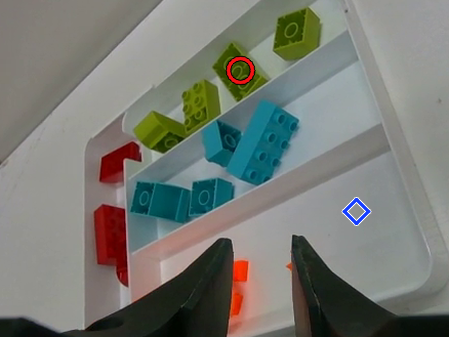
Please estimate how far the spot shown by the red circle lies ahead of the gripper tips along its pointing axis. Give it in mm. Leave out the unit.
237
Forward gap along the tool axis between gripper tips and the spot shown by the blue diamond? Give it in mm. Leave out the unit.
89
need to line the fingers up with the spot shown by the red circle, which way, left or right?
left
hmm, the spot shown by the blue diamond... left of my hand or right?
right
